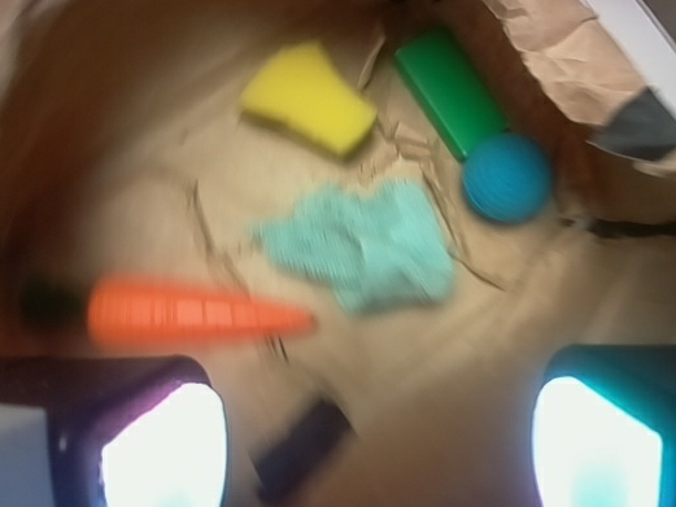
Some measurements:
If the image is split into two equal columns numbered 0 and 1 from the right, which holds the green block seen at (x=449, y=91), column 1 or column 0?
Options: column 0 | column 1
column 0

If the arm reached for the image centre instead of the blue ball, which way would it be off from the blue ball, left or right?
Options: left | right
left

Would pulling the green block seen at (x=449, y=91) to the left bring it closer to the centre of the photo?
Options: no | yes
yes

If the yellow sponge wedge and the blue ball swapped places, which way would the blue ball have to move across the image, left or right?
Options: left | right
left

